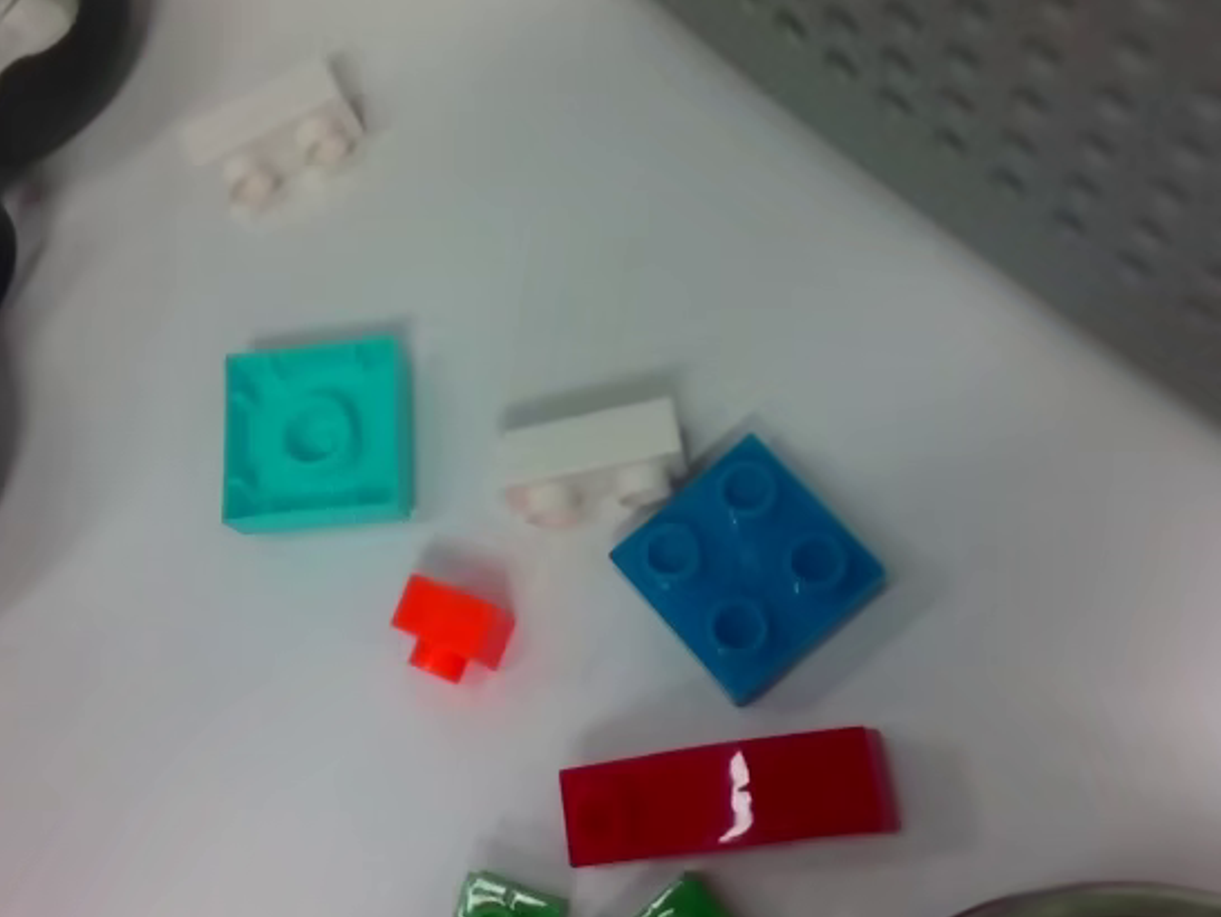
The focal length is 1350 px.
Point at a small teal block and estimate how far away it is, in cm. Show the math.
Pixel: (318, 414)
Endpoints: (227, 438), (410, 429)
Apparent size = √((410 - 227)² + (438 - 429)²) = 183 px
Physical size ≈ 3.3 cm
Distance from the camera = focal length × physical size / apparent size = 1350 × 3.3 / 183 = 24.3 cm
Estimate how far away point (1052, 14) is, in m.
0.149
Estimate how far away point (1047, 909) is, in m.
0.190
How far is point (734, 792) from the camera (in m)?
0.207
